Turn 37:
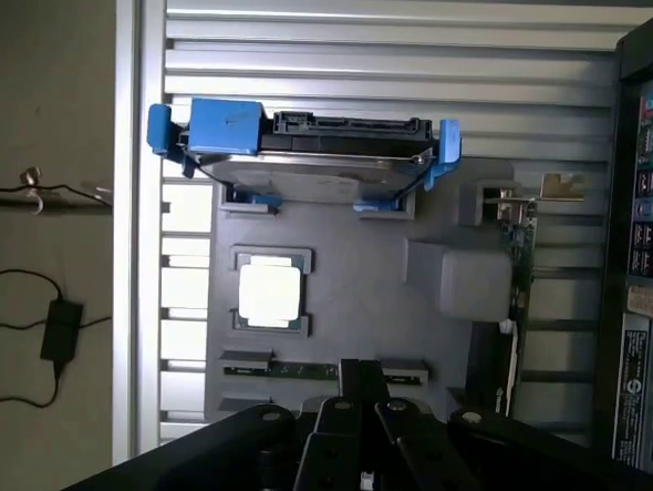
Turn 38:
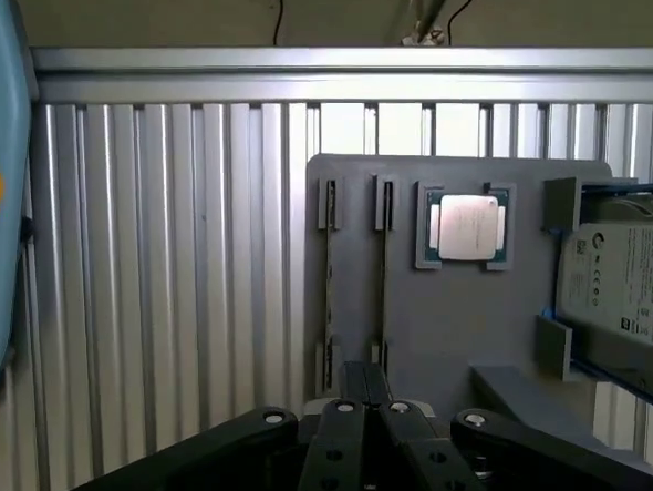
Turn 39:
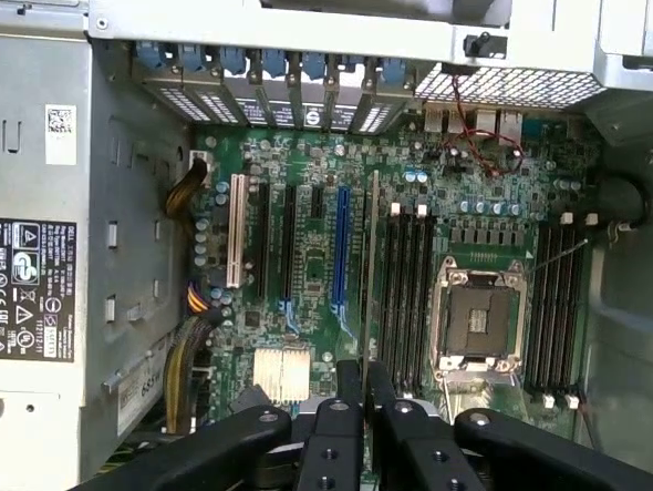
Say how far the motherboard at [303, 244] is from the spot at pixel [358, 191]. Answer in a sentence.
The Euclidean distance from the motherboard at [303, 244] to the spot at pixel [358, 191] measures 61 mm.
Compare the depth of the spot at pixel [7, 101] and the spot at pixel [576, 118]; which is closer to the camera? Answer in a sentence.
In the comparison between the spot at pixel [7, 101] and the spot at pixel [576, 118], the closer to the camera is the spot at pixel [7, 101].
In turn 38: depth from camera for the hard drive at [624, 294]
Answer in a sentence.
The distance between the lens and the hard drive at [624, 294] is 229 mm.
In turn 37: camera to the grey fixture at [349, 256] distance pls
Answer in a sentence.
The range from the camera to the grey fixture at [349, 256] is 315 mm.
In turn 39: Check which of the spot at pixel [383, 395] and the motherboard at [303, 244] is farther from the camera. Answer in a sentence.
Of the spot at pixel [383, 395] and the motherboard at [303, 244], the more distant from the viewpoint is the motherboard at [303, 244].
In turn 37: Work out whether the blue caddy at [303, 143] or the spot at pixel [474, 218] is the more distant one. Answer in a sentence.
Seen from the camera, of the blue caddy at [303, 143] and the spot at pixel [474, 218] the further one is the spot at pixel [474, 218].
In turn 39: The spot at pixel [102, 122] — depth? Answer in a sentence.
Relative to the camera, the spot at pixel [102, 122] sits at a depth of 205 mm.
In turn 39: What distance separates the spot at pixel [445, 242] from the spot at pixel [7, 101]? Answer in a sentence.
From the spot at pixel [445, 242] to the spot at pixel [7, 101] it is 292 mm.
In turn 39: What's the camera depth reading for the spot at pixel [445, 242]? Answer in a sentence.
The scene depth at the spot at pixel [445, 242] is 351 mm.
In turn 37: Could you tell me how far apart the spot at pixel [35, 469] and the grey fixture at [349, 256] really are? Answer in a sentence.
A straight line from the spot at pixel [35, 469] to the grey fixture at [349, 256] would be 1469 mm long.
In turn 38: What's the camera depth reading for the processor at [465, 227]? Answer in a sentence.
From the look of it, the processor at [465, 227] is 283 mm from the camera.
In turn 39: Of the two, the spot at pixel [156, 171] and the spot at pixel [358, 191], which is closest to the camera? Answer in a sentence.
Of the spot at pixel [156, 171] and the spot at pixel [358, 191], nearest the camera position is the spot at pixel [156, 171].
